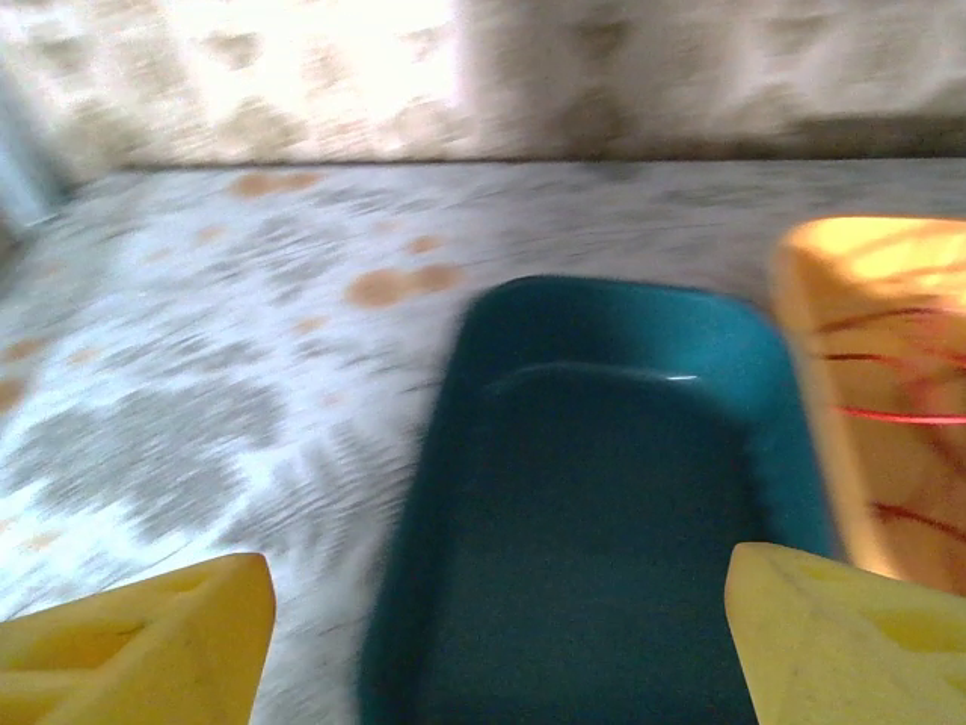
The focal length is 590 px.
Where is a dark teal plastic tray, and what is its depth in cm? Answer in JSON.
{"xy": [619, 434], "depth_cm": 31.8}
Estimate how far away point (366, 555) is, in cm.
28.6
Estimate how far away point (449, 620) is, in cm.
25.8
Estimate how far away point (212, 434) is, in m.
0.335
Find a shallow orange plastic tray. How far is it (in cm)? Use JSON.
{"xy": [870, 290], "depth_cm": 36.4}
